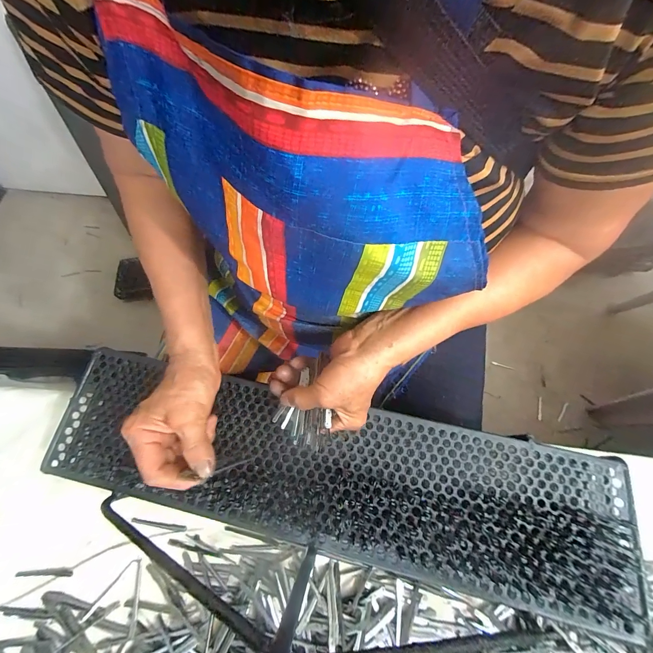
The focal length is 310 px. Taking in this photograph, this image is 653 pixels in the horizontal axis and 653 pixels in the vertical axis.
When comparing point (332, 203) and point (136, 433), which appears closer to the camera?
point (332, 203)

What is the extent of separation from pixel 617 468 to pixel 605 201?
26.9cm

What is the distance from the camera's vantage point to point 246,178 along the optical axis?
16.4 cm

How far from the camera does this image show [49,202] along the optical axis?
1.266 meters

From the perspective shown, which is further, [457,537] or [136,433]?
[457,537]

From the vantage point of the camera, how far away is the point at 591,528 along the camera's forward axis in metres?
0.293

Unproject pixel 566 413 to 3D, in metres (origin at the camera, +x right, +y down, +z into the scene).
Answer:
(0.682, 0.245, 0.886)

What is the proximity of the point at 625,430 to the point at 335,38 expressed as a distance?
4.739ft

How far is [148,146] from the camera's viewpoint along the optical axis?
203mm

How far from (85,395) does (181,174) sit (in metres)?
0.312

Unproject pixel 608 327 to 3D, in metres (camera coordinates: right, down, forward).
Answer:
(0.960, 0.000, 1.057)

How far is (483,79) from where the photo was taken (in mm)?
147

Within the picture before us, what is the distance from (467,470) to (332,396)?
172 millimetres

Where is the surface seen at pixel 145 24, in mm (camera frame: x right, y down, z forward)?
(-86, -143, 140)

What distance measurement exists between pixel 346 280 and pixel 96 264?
1365mm

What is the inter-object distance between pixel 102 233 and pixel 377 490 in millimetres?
1434

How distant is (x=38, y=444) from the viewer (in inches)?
16.30

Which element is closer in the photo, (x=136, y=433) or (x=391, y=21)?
(x=391, y=21)

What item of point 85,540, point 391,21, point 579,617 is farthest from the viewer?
point 85,540

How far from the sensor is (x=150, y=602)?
347mm

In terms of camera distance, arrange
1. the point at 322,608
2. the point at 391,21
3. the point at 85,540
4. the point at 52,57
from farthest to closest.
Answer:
the point at 85,540
the point at 322,608
the point at 52,57
the point at 391,21

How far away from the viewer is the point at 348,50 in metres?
0.140

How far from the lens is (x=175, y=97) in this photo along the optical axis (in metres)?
0.161
